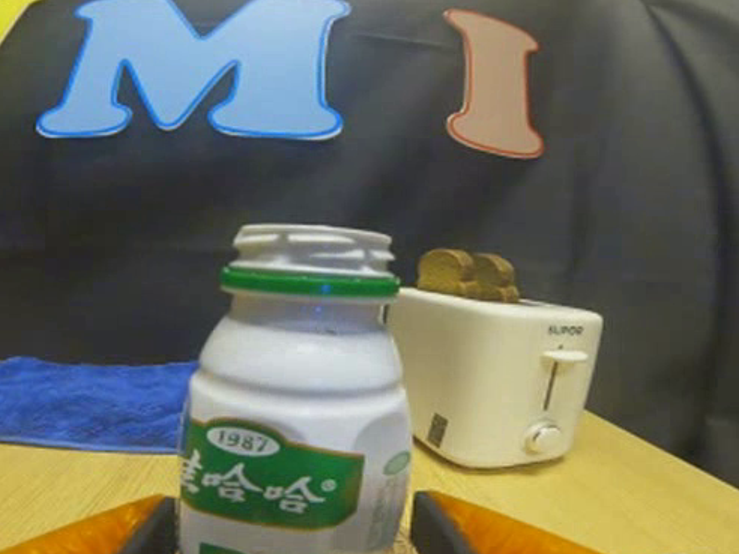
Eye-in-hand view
Depth-wise, how much farther is the spot at pixel <582, 292> than the spot at pixel <108, 500> in centimetres?
=> The spot at pixel <582, 292> is 41.2 centimeters farther back.
Locate the white toaster with one point.
=> <494, 379>
How far off is the spot at pixel <497, 371> from whoever took this picture in centimetres?
=> Roughly 31.9 centimeters from the viewpoint.
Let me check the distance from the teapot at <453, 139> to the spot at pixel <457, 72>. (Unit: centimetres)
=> I can't answer that: there isn't a teapot in the photo.
